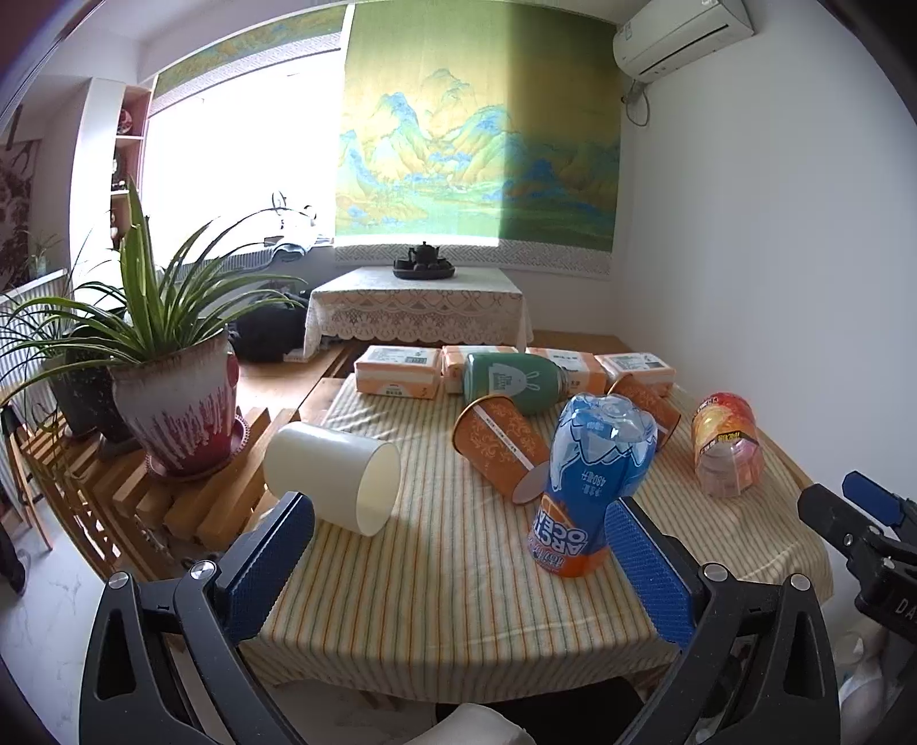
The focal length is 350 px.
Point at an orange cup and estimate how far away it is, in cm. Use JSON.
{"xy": [492, 433], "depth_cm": 29.9}
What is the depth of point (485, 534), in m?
0.265
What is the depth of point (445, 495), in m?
0.306
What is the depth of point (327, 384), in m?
1.151
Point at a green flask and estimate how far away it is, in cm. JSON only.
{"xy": [533, 381], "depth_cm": 39.7}
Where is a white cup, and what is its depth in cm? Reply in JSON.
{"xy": [348, 474], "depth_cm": 22.5}
